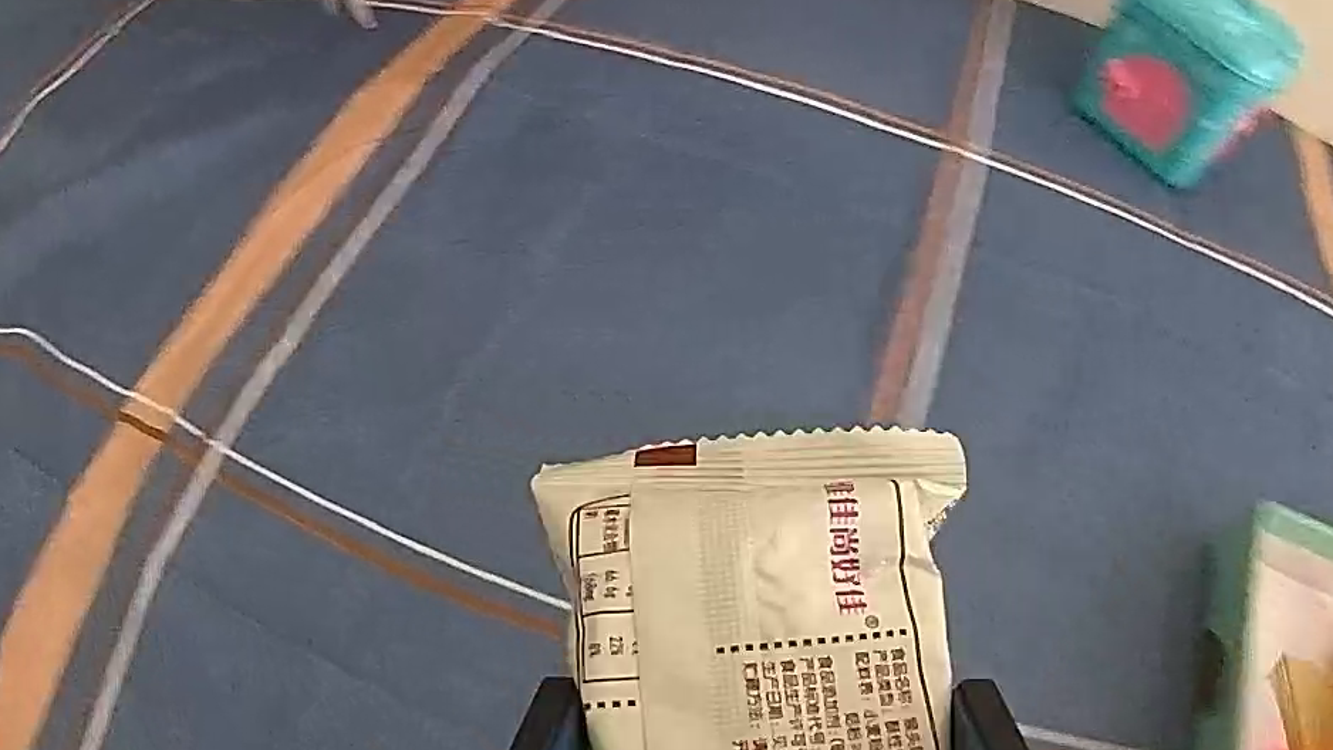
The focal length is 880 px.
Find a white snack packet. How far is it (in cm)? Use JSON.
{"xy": [776, 575], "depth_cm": 11.5}
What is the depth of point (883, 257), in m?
0.299
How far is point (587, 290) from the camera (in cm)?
27.3
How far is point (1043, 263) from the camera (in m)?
0.312
